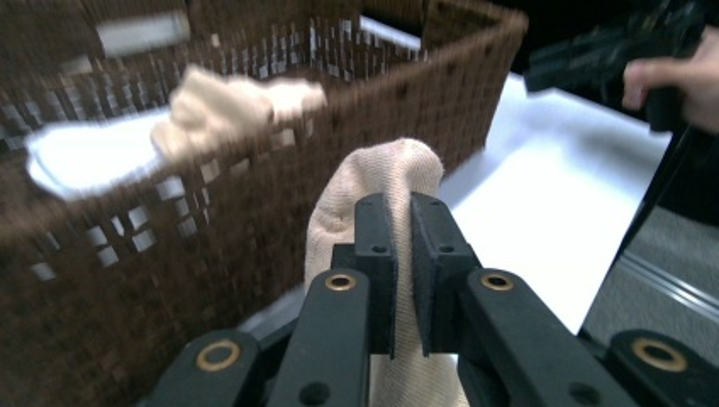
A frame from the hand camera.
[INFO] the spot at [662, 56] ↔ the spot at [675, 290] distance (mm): 1300
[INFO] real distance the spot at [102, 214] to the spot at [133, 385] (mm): 95
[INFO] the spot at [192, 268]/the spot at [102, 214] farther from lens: spot at [192, 268]
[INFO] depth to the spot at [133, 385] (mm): 167
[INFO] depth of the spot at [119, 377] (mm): 158
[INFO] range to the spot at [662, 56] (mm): 306
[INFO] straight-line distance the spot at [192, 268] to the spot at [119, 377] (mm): 57
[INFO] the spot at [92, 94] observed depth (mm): 310
